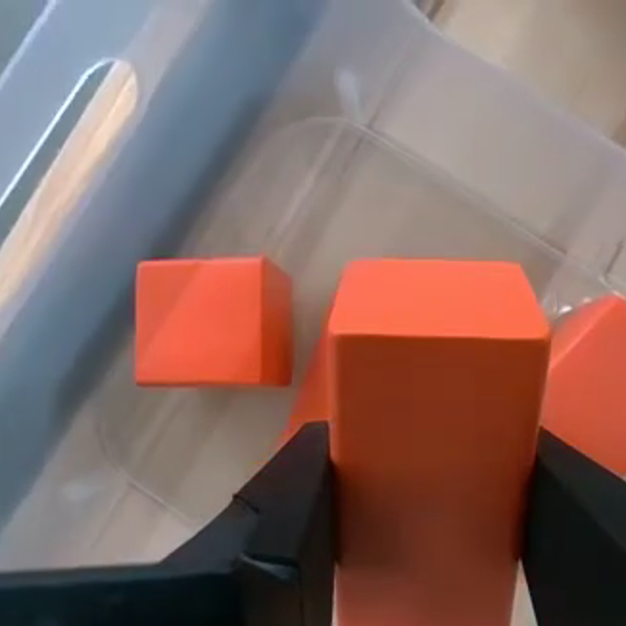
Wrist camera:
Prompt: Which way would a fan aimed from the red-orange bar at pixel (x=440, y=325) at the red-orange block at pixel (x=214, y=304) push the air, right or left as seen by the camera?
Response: left

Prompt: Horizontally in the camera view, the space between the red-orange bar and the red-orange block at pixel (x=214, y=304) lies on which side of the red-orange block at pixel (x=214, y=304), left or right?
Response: right

